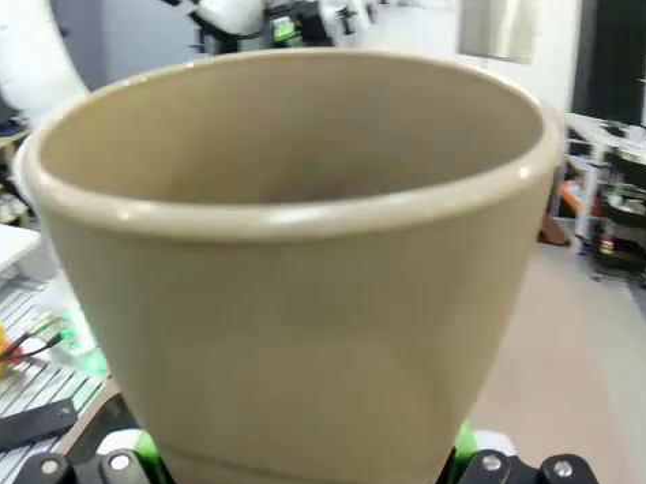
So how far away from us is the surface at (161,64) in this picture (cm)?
Roughly 376.2 cm from the viewpoint.
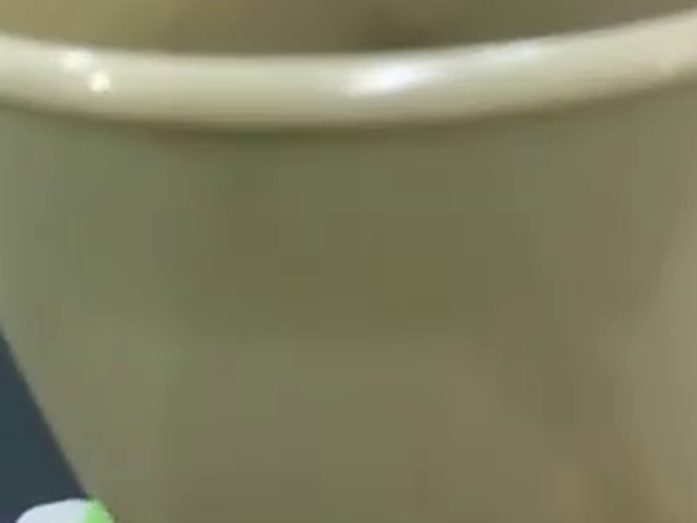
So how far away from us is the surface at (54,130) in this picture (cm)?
Roughly 5.4 cm from the viewpoint.
